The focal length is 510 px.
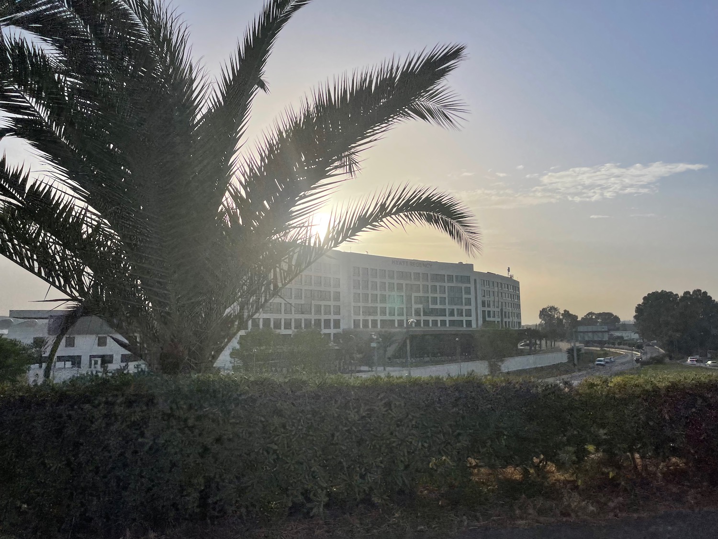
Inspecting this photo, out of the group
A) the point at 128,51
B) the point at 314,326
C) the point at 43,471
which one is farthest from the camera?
the point at 314,326

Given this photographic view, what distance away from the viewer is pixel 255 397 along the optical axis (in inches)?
189

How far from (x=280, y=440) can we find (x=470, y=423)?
193cm

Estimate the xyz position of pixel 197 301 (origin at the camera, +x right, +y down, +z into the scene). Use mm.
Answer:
(-1893, 370, 5977)

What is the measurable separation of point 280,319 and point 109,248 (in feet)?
217

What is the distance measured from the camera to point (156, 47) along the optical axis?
5.62m

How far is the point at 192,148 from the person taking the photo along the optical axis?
17.8 feet

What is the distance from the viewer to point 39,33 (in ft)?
19.7

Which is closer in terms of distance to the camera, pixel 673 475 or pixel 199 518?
pixel 199 518

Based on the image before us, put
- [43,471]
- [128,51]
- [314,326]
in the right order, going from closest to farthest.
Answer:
[43,471] → [128,51] → [314,326]

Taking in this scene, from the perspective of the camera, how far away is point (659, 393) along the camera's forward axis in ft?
18.7

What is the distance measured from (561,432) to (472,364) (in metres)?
51.8

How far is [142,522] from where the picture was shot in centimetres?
459

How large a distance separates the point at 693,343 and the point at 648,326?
24.9ft

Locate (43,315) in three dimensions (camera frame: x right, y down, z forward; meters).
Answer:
(-24.64, 3.55, 39.81)

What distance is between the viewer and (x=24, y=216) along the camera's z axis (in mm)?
5723

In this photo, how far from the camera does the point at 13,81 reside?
549 cm

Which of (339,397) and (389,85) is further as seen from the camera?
(389,85)

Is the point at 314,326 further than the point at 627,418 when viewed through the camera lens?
Yes

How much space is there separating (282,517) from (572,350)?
7484 centimetres

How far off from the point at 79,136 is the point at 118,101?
28.8 inches

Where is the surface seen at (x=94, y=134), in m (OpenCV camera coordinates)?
(-2.80, -1.43, 5.40)

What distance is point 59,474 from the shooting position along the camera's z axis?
4559 millimetres
